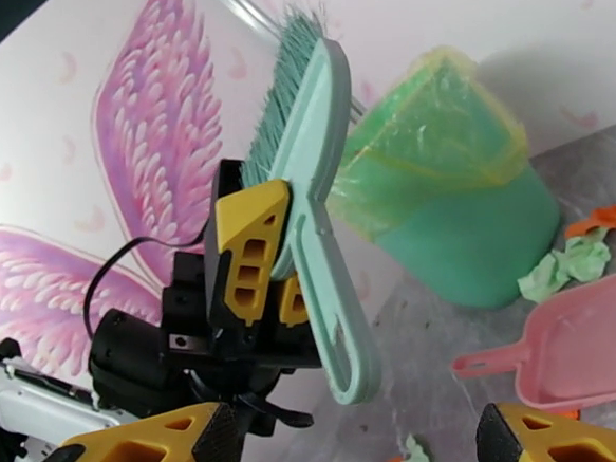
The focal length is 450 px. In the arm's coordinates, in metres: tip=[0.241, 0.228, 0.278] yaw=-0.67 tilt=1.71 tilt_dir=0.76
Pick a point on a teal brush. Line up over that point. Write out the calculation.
Teal brush: pixel (301, 133)
Going straight down, the gripper lands: below the picture
Offset right in the picture ≈ 0.016 m
Offset up in the picture ≈ 0.125 m
Picture right, in the arm's axes = (cos(yaw), sin(yaw)) = (cos(-0.67), sin(-0.67)) = (0.784, -0.621)
Picture up, in the arm's axes = (-sin(yaw), cos(yaw)) = (0.621, 0.784)
Move = offset right · picture right + offset up · picture up = 0.016 · (0.784, -0.621) + 0.125 · (0.621, 0.784) = (0.090, 0.088) m
Goal = tip + move = (0.241, 0.228) + (0.090, 0.088) = (0.331, 0.316) m
Distance to move = √(0.090² + 0.088²) = 0.126 m
Lined up before moving (within 0.02 m)? 0.126 ≥ 0.02, so no
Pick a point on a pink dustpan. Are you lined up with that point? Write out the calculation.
Pink dustpan: pixel (580, 354)
Going straight down, the gripper lands: below the picture
Offset right in the picture ≈ 0.036 m
Offset up in the picture ≈ 0.236 m
Picture right, in the arm's axes = (cos(yaw), sin(yaw)) = (cos(-0.67), sin(-0.67)) = (0.784, -0.621)
Picture up, in the arm's axes = (-sin(yaw), cos(yaw)) = (0.621, 0.784)
Move = offset right · picture right + offset up · picture up = 0.036 · (0.784, -0.621) + 0.236 · (0.621, 0.784) = (0.175, 0.163) m
Goal = tip + move = (0.241, 0.228) + (0.175, 0.163) = (0.416, 0.391) m
Distance to move = √(0.175² + 0.163²) = 0.239 m
Lined up (within 0.02 m)? 0.239 ≥ 0.02, so no
